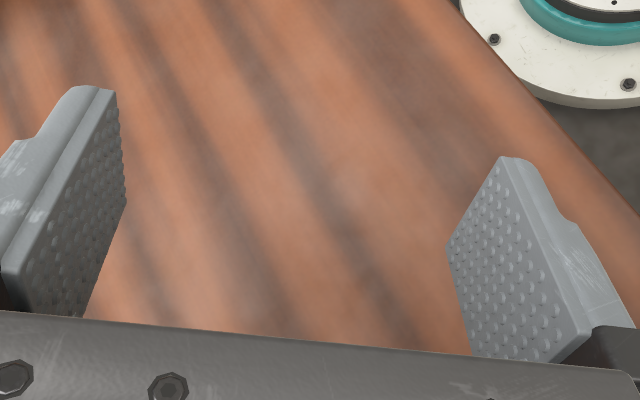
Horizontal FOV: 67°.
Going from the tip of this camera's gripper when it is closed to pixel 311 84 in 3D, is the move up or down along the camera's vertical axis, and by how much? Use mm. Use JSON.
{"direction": "up", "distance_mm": 44}

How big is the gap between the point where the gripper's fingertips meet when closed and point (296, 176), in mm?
70

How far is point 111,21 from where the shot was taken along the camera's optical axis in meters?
0.25

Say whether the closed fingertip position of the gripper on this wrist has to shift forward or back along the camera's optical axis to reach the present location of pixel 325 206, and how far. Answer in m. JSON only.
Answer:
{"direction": "forward", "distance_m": 0.063}

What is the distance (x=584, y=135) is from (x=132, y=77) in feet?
2.87

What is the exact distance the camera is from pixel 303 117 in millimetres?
206

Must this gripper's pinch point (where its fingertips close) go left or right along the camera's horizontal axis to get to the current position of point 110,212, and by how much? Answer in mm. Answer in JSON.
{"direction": "left", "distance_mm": 48}

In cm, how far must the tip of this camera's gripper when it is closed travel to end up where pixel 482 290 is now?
5.4

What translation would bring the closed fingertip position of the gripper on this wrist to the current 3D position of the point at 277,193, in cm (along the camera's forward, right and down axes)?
(7.0, -1.4, 0.3)

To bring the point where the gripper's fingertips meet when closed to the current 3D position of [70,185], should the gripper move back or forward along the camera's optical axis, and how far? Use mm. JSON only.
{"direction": "back", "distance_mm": 41}

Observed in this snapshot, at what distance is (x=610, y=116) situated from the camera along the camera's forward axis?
88.7 cm

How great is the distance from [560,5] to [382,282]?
84.6cm

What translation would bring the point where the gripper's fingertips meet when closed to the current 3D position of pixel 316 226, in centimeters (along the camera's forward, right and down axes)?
(6.2, 0.2, 1.6)

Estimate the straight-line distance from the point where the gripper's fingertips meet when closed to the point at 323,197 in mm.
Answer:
64

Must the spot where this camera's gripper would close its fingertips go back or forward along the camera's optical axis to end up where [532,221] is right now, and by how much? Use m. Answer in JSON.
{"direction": "back", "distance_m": 0.022}

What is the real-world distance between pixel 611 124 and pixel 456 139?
2.802 ft

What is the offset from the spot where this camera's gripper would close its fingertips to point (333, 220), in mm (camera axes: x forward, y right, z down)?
(61, 9, 14)

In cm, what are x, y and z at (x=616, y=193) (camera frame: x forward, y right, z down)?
(16.6, 10.2, -0.2)

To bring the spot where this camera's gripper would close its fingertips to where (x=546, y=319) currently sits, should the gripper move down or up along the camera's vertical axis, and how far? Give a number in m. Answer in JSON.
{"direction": "down", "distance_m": 0.030}

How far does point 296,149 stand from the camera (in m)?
0.20
